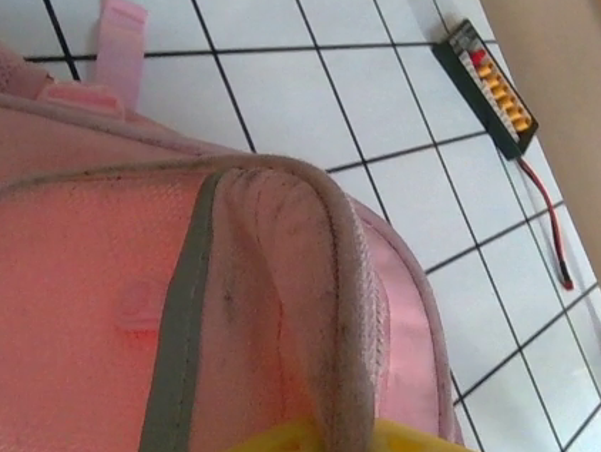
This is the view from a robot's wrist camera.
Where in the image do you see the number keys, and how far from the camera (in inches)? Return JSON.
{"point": null, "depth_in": null}
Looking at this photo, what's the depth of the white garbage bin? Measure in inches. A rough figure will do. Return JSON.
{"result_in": null}
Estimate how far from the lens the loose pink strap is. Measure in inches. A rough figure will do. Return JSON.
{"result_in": 14}
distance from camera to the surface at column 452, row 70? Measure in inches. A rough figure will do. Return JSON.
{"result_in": 22}
